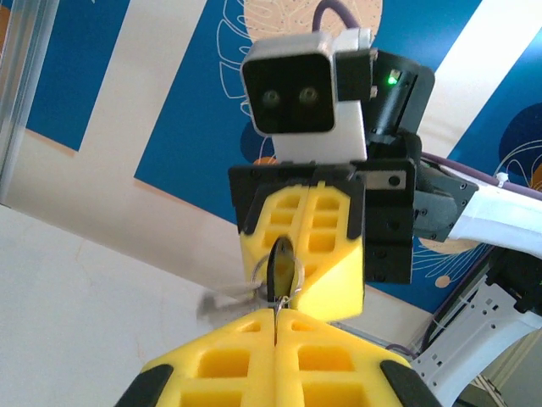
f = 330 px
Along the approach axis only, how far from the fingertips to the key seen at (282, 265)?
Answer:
Approx. 3 cm
